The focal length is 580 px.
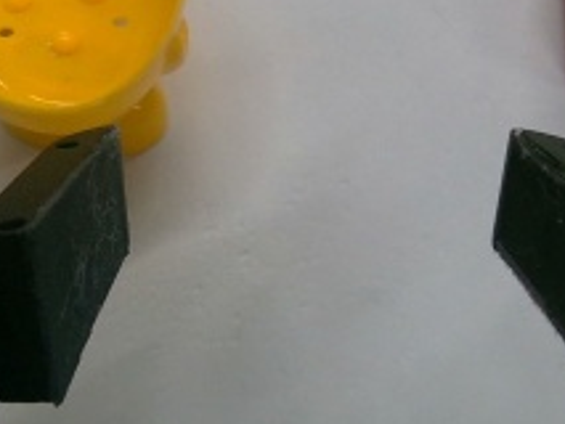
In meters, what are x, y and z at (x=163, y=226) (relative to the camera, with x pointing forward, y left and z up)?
(0.164, 0.034, -0.004)

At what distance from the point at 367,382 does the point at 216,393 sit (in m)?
0.040

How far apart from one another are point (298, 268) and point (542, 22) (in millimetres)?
167

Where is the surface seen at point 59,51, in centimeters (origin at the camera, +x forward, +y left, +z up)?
(14.3, 5.7, 4.1)

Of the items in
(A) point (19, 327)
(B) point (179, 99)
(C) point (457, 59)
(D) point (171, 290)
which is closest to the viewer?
(A) point (19, 327)

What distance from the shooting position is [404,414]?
153mm

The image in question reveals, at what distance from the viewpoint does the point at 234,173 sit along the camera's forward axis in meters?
0.177

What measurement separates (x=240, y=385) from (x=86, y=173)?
0.260 feet

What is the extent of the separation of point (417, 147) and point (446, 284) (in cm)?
5.0

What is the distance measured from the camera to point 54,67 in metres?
0.141

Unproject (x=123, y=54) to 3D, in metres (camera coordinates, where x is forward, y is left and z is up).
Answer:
(0.142, 0.040, 0.040)

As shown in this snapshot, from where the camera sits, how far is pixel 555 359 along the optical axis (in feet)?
0.558

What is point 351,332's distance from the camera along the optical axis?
0.160 metres

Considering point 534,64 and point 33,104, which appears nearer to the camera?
point 33,104

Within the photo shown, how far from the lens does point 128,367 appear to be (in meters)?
0.144

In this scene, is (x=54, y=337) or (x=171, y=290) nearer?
(x=54, y=337)

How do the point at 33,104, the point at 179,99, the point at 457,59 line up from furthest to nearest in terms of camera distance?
the point at 457,59, the point at 179,99, the point at 33,104

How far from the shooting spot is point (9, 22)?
14.6 cm

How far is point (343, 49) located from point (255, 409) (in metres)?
0.133

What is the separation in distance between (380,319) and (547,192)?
8.1cm

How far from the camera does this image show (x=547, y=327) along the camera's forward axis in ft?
0.572

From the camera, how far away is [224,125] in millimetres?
185

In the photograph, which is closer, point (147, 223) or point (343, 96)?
point (147, 223)
